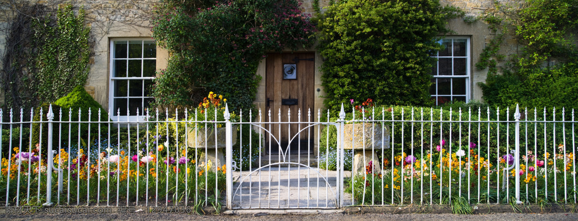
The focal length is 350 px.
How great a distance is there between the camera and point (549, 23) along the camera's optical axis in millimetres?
6918

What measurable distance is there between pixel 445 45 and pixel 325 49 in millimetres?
2653

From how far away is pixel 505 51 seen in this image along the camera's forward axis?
727cm

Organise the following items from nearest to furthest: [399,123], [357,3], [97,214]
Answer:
[97,214] → [399,123] → [357,3]

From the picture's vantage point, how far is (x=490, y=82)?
7160mm

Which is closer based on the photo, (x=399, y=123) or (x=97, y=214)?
(x=97, y=214)

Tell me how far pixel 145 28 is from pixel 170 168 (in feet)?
13.1

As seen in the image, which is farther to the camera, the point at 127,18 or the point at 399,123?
the point at 127,18

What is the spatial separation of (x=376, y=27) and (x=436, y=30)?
126 centimetres

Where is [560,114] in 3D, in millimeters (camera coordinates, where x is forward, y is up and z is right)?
(6613, -81, 5069)

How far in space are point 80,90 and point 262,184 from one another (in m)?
4.55

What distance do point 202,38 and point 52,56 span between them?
131 inches

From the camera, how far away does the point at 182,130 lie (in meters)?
5.95

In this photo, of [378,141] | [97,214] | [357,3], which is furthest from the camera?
[357,3]

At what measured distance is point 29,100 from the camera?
723 cm

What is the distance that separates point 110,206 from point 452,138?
4.94 metres

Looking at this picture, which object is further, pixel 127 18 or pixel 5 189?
pixel 127 18

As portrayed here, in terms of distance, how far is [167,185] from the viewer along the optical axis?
378 centimetres

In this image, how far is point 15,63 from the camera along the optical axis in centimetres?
725

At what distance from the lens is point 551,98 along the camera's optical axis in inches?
263

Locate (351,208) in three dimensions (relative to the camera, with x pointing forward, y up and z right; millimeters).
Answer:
(3635, -1002, 639)

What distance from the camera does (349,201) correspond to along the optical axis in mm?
3844

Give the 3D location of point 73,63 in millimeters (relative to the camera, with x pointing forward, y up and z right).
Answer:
(7211, 960, -4372)
